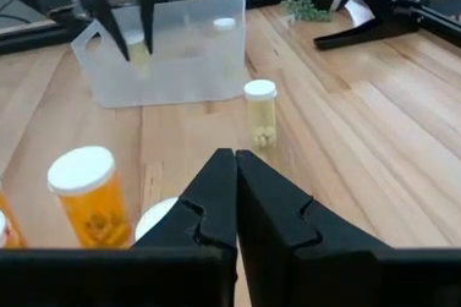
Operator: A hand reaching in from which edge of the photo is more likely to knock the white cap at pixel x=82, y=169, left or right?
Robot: Left
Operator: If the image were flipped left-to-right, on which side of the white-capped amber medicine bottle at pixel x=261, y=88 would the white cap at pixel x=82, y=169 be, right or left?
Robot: Right
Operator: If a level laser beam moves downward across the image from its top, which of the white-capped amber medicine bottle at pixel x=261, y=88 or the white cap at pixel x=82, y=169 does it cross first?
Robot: The white-capped amber medicine bottle
